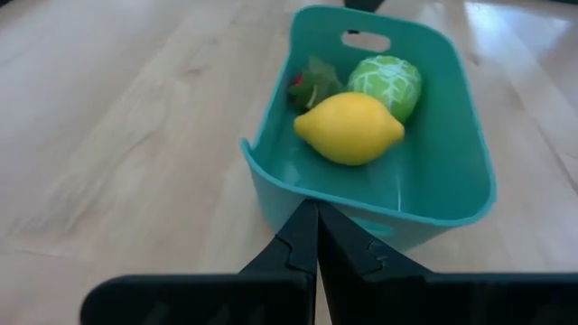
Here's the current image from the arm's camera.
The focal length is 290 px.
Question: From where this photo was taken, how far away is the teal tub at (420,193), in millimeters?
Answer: Looks like 172 millimeters.

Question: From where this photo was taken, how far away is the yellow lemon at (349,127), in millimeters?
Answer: Looks like 167 millimeters.

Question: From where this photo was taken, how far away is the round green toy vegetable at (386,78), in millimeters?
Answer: Looks like 189 millimeters.

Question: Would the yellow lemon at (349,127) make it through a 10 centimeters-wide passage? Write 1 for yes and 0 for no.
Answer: 1

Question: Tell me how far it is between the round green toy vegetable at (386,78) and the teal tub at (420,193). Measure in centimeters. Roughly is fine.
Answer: Best guess: 8 centimeters.

